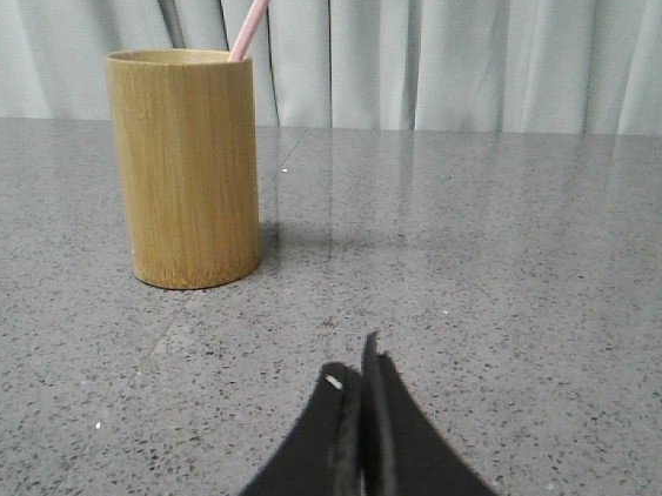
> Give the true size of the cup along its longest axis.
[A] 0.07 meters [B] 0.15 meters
B
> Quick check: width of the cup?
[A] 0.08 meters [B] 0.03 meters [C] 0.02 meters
A
